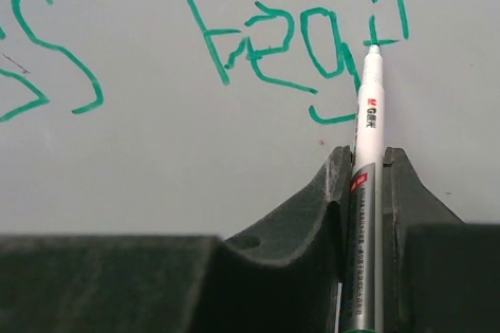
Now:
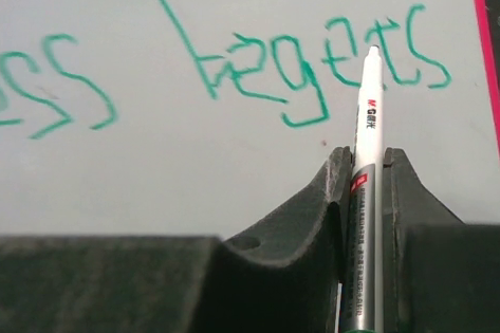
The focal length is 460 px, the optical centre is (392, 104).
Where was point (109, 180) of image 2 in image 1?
[94, 175]
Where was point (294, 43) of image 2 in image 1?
[330, 19]
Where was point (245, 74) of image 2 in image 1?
[267, 55]
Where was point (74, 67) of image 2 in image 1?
[51, 34]
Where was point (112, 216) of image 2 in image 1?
[97, 217]
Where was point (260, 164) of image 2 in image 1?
[279, 166]
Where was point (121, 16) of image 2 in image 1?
out of view
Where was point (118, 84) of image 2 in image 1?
[107, 58]
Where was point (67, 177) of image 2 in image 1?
[42, 169]
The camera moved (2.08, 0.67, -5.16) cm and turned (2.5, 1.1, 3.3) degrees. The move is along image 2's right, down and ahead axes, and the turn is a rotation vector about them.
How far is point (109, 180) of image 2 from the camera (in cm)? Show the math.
Same point in image 1: (94, 175)
Lens distortion: small
Corrected for the turn = (94, 175) rotated by (-2.5, -1.1, -3.3) degrees = (84, 214)
Shift in y = 214 - 180 = 34 px
Pixels from centre = 214 - 104 = 110 px
Depth = (focal length × move down - pixels from centre × move ahead) / shift = (460 × 0.67 - 110 × (-5.16)) / 34 = (308.2 - (-567.6)) / 34 = 875.8 / 34 = 25.8 cm
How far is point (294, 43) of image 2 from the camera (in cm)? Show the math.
Same point in image 1: (330, 19)
Lens distortion: small
Corrected for the turn = (330, 19) rotated by (-2.5, -1.1, -3.3) degrees = (317, 43)
Shift in x = 317 - 294 = 23 px
Pixels from centre = 317 - 392 = -75 px
Depth = (focal length × move right - pixels from centre × move ahead) / shift = (460 × 2.08 - (-75) × (-5.16)) / 23 = (956.8 - 387) / 23 = 569.8 / 23 = 24.8 cm
